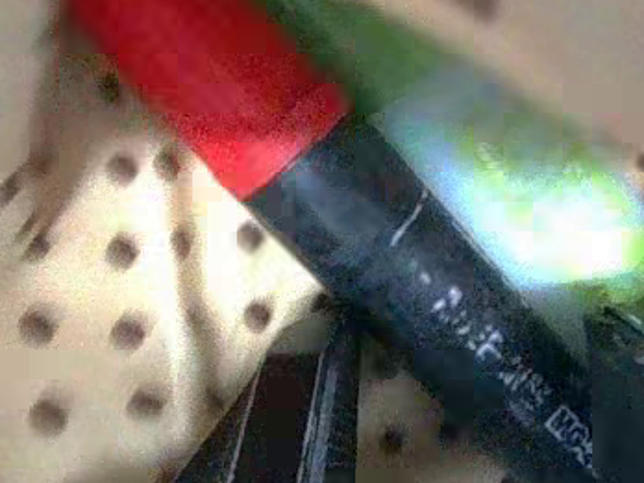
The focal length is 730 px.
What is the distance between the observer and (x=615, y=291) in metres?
0.101

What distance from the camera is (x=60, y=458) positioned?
0.293 feet

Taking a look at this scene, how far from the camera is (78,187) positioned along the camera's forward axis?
0.099m

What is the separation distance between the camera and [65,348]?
94mm

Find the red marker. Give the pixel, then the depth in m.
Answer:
[311,178], 0.086 m

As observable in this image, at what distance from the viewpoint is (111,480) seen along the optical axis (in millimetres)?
91

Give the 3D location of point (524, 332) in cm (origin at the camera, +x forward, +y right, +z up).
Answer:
(9.1, 2.6, -1.2)

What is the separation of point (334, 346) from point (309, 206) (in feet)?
0.056

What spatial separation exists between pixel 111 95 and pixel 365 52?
33mm

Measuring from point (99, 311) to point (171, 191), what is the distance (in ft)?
0.059

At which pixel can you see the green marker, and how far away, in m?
(509,178), 0.101 m

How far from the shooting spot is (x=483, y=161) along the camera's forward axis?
0.100m

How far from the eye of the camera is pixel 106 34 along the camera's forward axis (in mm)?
87

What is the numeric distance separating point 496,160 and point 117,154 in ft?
0.166

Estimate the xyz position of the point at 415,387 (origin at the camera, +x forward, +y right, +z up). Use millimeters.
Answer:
(100, 13, -20)

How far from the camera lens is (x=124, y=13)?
0.085 metres
